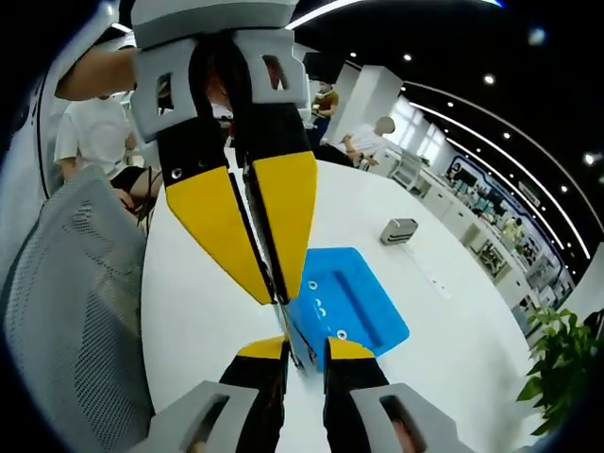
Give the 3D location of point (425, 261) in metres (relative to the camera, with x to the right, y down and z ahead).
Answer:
(0.339, 0.065, 0.486)

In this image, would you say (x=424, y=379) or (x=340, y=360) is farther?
(x=424, y=379)

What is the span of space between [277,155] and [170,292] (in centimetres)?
23.9

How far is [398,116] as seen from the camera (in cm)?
382.7

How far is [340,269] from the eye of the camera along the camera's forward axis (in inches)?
13.23

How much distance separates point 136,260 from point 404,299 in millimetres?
467

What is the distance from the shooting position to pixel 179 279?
226 mm

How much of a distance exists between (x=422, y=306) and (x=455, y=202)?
7.876ft

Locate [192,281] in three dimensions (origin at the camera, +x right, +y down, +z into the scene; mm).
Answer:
(-151, 57, 233)

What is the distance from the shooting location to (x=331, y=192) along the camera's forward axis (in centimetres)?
59.9

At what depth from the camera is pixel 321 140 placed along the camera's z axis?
2.26m

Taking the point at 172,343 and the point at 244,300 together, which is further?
the point at 244,300

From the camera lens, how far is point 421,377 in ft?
0.71

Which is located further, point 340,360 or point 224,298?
point 224,298

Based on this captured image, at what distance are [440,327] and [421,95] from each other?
5050mm

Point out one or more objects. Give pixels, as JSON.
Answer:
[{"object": "thin metal tweezers", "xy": [289, 327]}]

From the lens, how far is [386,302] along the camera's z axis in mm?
258

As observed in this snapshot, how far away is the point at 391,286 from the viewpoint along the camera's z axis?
362mm
